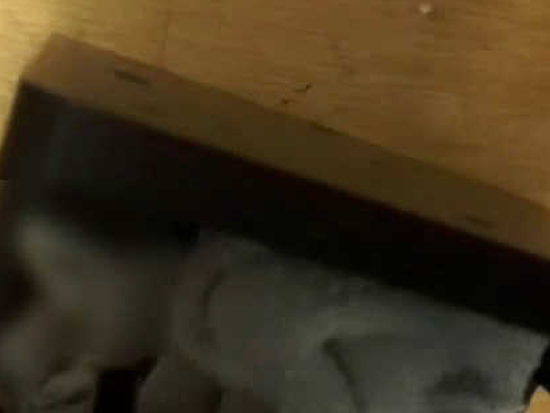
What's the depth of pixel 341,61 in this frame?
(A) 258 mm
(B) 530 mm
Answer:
A
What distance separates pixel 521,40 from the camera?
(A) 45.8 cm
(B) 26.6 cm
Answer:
B
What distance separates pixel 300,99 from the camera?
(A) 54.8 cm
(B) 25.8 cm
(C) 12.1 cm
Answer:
B
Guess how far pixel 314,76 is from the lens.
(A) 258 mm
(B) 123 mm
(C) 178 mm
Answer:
A
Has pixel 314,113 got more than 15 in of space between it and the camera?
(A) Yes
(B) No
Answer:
B
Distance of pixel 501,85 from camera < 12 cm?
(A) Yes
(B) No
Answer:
B
